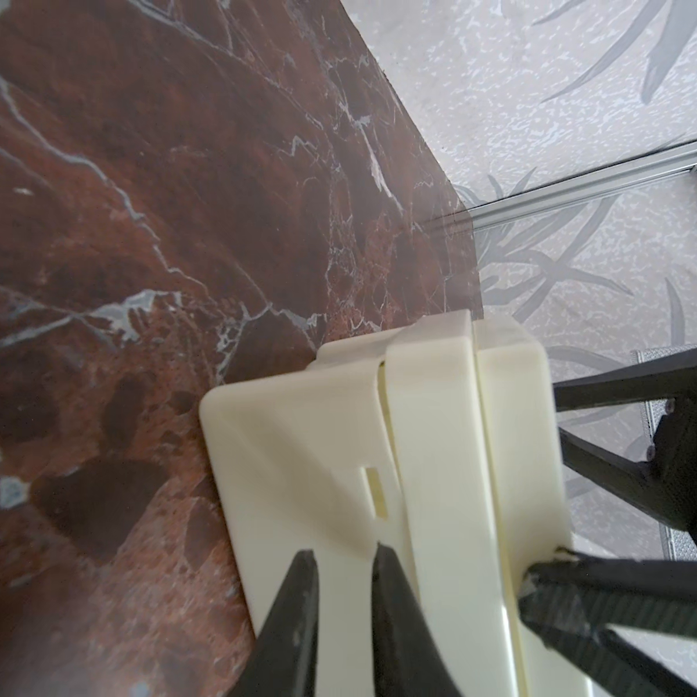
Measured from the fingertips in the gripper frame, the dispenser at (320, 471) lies 1 cm left, 1 cm up and 2 cm forward.
